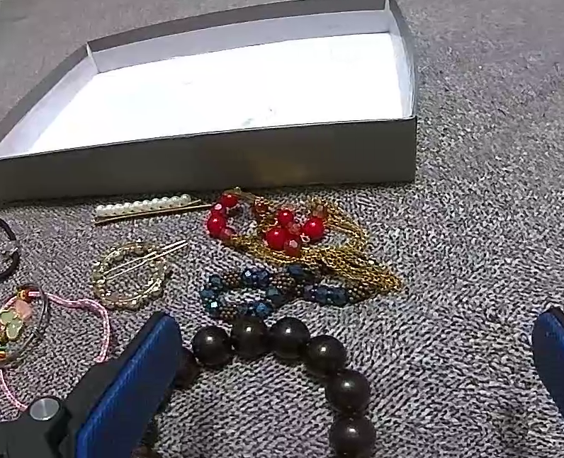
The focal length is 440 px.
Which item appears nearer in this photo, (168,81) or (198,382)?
(198,382)

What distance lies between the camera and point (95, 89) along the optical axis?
36.4 centimetres

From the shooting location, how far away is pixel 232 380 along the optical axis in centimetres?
15.2

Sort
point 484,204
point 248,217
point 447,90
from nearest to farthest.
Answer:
point 484,204, point 248,217, point 447,90

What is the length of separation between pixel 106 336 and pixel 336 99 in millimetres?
196

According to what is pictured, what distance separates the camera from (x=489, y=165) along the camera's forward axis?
204 mm

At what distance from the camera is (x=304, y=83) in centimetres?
29.1

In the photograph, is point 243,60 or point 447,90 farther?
point 243,60

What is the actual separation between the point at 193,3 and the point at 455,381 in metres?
0.511

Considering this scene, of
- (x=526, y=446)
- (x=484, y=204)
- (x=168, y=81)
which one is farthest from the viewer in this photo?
(x=168, y=81)

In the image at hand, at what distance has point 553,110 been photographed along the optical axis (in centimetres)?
22.6

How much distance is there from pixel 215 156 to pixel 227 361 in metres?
0.099

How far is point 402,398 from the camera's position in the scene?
0.135 meters

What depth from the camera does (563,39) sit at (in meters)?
0.293

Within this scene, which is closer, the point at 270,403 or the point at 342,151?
the point at 270,403

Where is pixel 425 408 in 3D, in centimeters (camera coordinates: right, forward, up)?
(4.6, 13.2, -6.1)

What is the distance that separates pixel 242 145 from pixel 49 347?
0.131 meters

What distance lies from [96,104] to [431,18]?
1.006 ft

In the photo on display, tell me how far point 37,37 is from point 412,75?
58.3 centimetres

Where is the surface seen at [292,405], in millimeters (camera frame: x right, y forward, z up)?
(2, 141, -60)

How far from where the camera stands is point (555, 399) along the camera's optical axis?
0.293ft

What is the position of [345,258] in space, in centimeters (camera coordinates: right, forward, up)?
(2.6, 18.2, -1.3)

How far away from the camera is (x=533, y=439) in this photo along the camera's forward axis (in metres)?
0.115
